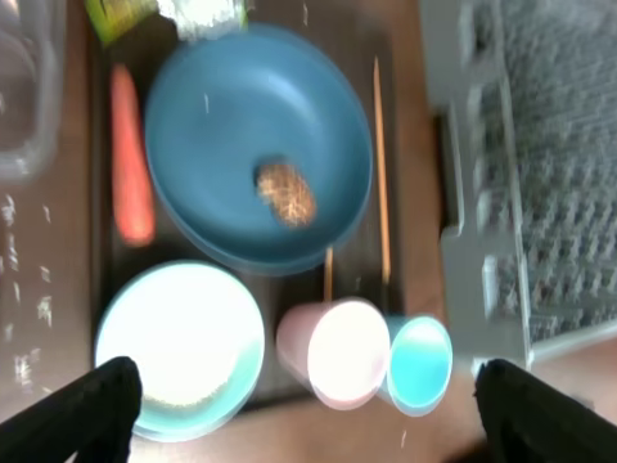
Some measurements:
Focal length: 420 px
Determine which is closer to the fingertips between the blue cup located at (414, 386) and the bowl located at (183, 323).
Answer: the bowl
Forward gap along the tool axis between gripper tips and the carrot? Use m.
Answer: 0.22 m
distance gripper fingertips→the dark blue dish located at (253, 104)? Use m.
Answer: 0.33 m
